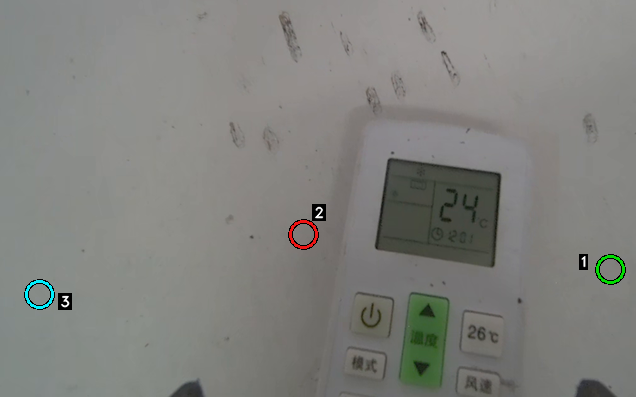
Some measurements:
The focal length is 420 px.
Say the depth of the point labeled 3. 165mm
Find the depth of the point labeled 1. 121mm
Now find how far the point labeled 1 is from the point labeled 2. 98mm
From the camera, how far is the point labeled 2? 147mm
